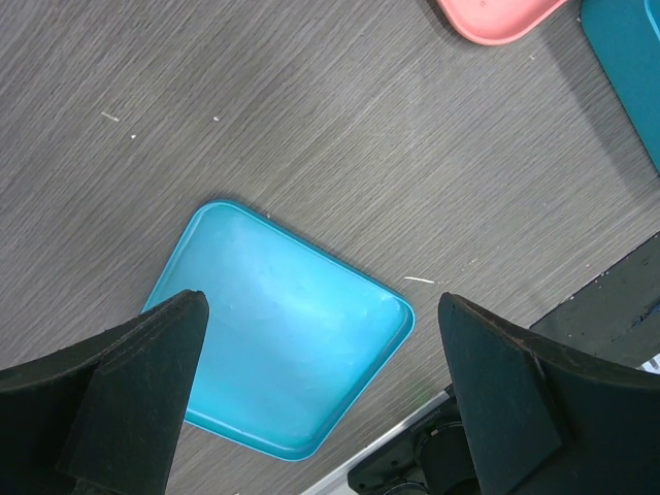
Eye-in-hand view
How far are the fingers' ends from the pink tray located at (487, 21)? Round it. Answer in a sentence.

Right now, the pink tray is 0.21 metres from the gripper tips.

